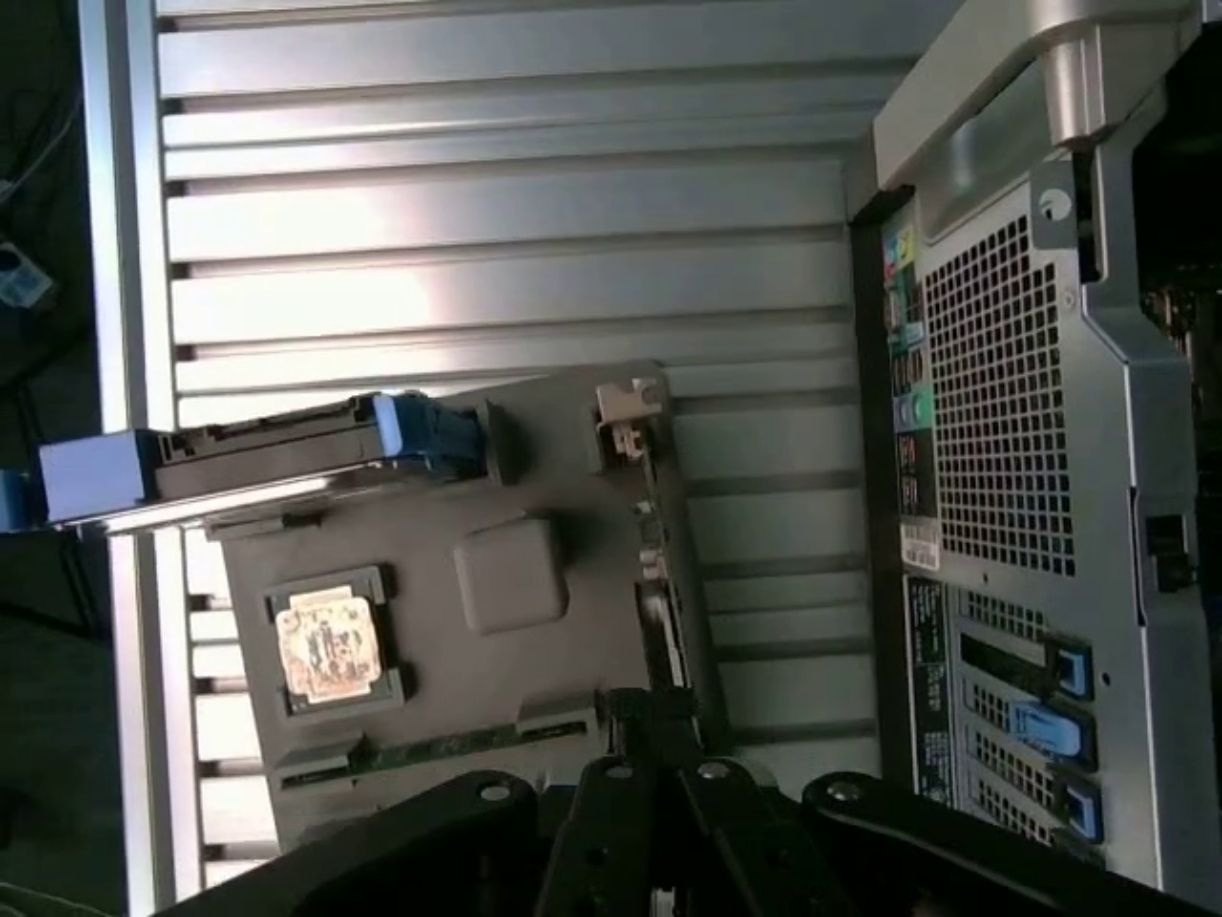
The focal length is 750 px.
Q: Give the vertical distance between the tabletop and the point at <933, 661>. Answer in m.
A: 0.019
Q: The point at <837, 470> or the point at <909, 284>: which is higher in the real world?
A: point at <909, 284>
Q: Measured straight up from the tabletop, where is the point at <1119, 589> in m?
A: 0.161
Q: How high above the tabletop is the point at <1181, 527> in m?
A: 0.167
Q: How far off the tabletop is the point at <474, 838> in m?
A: 0.265
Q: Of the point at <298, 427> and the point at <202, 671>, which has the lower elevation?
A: point at <202, 671>
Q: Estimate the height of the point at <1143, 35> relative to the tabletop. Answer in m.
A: 0.165
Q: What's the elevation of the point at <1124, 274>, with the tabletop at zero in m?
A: 0.152
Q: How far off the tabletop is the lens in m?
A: 0.357
